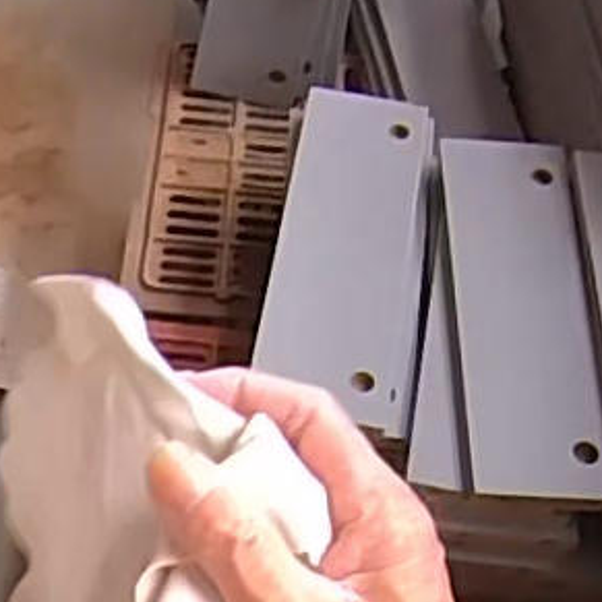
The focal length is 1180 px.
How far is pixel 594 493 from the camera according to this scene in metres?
0.638

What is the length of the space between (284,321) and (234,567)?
1.263 feet

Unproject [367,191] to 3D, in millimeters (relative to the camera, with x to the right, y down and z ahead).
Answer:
(41, -67, 758)

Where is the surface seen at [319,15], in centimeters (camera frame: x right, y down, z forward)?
(1.2, -20.1, 87.7)

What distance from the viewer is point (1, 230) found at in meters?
1.125

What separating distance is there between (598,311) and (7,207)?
645 mm

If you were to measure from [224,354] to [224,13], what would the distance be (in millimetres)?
254

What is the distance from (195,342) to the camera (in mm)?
809

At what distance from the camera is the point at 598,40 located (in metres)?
0.793

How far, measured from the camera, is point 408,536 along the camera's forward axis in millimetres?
335

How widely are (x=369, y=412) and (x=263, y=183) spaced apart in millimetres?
286

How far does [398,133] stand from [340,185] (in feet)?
0.209

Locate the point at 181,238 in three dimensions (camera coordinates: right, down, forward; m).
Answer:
(-0.087, -0.044, 0.859)

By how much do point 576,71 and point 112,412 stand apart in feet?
1.817

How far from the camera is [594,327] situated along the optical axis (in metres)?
0.691

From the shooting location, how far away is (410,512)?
0.338m

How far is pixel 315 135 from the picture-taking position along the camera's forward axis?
30.85 inches

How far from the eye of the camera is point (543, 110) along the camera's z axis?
88.3cm
